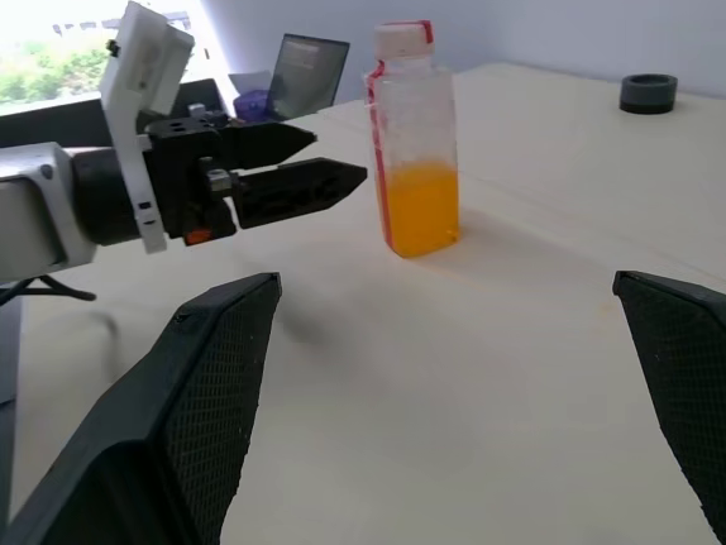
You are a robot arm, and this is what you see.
If you moved each item into the custom-cut foam slot meant for the other, which would drop in easily, the cap at 397,39 or the bottle at 411,105?
=> the cap
Is the statement that the cap at 397,39 outsizes the bottle at 411,105 in real life untrue?
=> yes
